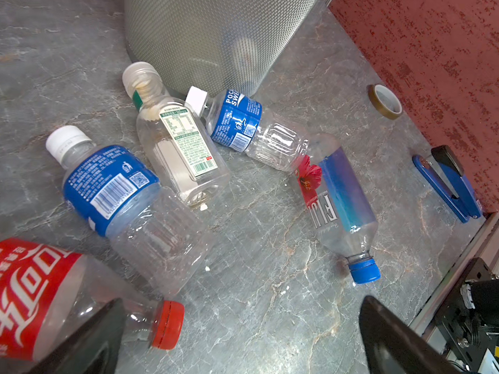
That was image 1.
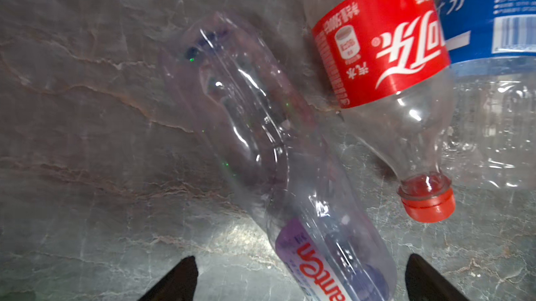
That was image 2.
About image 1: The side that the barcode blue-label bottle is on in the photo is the left.
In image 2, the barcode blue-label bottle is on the right.
